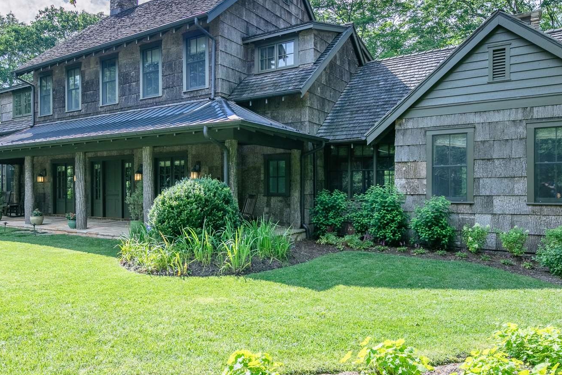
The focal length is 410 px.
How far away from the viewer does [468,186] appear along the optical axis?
896 centimetres

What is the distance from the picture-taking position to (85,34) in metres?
15.7

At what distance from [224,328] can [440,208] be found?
6.13 m

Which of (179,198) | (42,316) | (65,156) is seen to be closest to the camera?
(42,316)

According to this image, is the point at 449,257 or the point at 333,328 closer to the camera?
the point at 333,328

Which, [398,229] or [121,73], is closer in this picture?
[398,229]

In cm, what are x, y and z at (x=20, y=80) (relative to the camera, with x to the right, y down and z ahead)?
(-1040, -428, 1561)

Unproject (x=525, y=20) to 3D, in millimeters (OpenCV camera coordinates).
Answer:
(5686, -3894, 9424)

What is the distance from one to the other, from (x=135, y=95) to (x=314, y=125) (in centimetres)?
614

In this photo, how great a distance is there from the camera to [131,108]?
13.2 m

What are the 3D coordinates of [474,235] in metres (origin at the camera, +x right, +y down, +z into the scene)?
(3.96, 0.97, 8.57)

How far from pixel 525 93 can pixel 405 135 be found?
2.51 meters

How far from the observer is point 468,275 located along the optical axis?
6.91 meters

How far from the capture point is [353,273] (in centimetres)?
702

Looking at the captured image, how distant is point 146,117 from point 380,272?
313 inches

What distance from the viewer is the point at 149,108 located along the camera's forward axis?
12.5 meters

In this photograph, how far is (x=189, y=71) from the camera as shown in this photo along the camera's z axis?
12.2 m

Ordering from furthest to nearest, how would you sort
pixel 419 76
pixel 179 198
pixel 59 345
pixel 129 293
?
pixel 419 76 > pixel 179 198 > pixel 129 293 > pixel 59 345

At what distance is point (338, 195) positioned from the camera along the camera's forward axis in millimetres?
10849

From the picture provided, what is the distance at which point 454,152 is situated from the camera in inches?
359

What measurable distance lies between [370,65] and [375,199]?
614 cm

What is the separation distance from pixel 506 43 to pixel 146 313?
8482 mm

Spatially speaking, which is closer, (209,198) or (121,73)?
(209,198)
